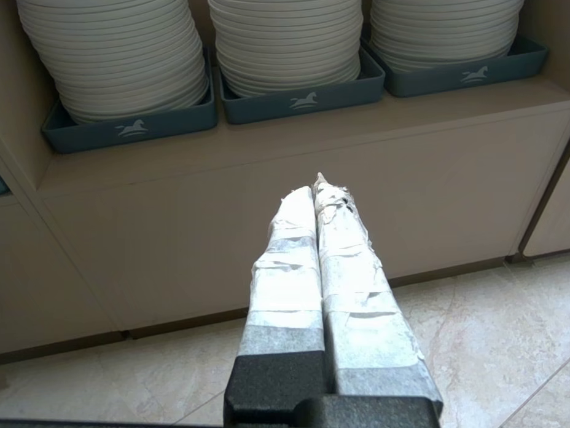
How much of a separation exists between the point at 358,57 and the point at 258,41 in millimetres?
181

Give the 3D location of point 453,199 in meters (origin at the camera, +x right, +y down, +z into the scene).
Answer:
(0.293, -0.025, 0.690)

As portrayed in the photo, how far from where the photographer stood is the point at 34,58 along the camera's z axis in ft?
1.955

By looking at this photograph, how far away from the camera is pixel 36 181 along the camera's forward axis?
54.5 cm

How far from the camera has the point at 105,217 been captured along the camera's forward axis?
59.1cm

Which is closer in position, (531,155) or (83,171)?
(83,171)

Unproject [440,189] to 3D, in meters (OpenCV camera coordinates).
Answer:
(0.263, -0.042, 0.670)

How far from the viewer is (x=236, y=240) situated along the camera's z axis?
66.9 cm

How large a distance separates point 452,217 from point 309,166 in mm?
305

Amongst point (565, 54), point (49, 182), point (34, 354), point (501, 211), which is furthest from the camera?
point (34, 354)

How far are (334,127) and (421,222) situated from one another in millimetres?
255

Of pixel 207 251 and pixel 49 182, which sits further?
pixel 207 251

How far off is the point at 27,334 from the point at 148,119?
1.598 feet

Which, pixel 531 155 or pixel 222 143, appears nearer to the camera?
pixel 222 143

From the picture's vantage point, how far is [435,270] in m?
0.827

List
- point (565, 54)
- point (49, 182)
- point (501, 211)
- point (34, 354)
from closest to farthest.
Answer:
point (49, 182)
point (565, 54)
point (501, 211)
point (34, 354)

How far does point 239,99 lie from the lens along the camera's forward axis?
0.597 m

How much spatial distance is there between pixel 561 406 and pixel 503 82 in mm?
549

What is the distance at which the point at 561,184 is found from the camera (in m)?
0.693

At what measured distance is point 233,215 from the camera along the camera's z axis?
0.631 m

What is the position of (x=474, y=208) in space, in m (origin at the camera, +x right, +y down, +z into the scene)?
(0.341, -0.010, 0.713)

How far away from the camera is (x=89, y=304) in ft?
2.332

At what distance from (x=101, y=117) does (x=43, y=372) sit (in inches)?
21.33
